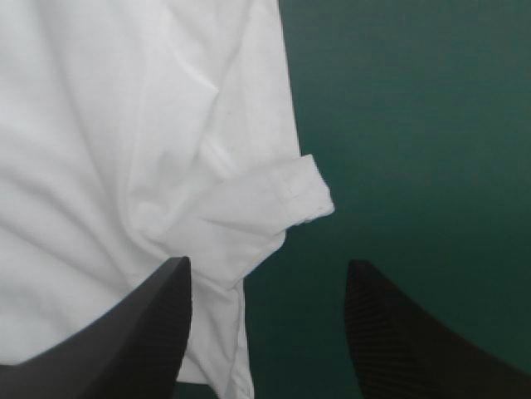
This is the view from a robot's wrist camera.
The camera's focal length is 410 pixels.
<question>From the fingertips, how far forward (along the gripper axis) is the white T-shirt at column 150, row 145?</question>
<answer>Looks like 7.8 centimetres.</answer>
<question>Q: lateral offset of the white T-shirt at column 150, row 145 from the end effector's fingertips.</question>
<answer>Best guess: 5.4 centimetres to the left.</answer>
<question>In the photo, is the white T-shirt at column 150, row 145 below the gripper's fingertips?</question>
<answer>No.</answer>
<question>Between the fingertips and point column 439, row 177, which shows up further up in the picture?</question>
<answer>In the picture, point column 439, row 177 appears further up.</answer>
